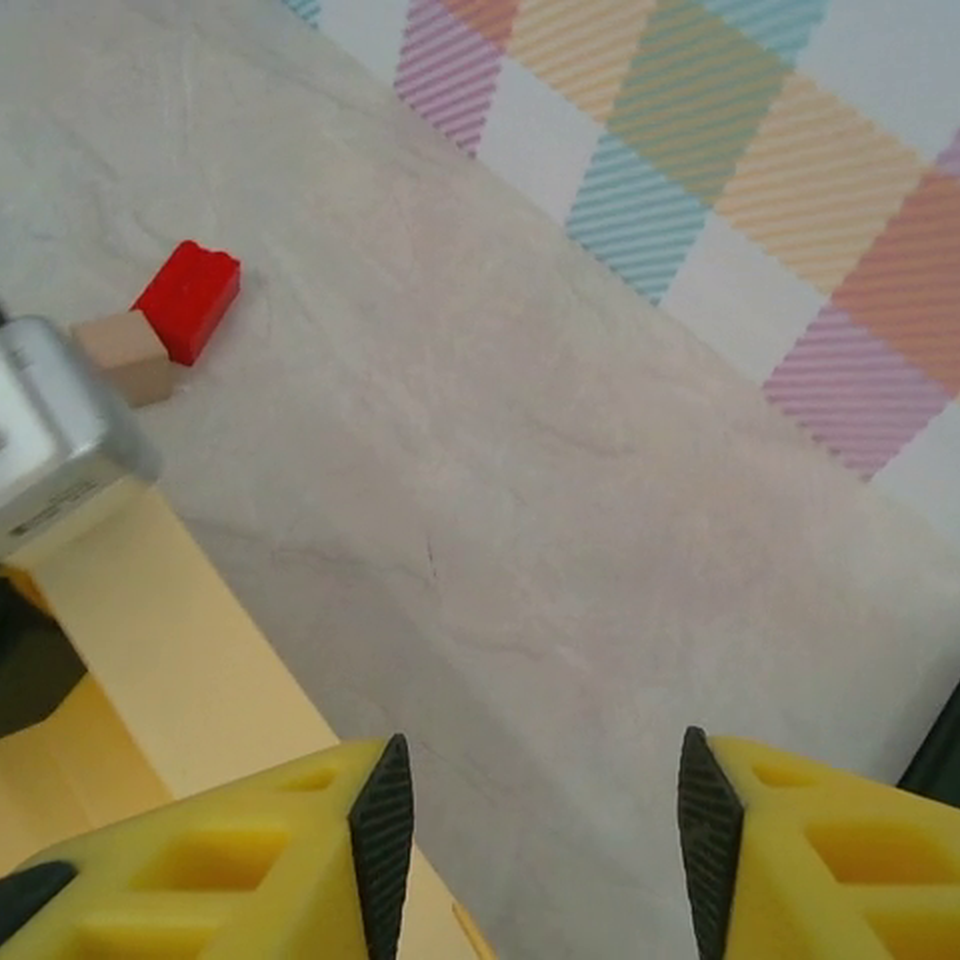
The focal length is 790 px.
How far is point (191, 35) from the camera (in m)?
0.545
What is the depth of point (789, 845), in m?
0.065
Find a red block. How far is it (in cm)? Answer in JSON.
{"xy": [187, 301], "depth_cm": 37.5}
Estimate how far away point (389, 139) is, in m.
0.544
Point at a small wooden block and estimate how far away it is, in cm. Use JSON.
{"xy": [125, 349], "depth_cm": 33.6}
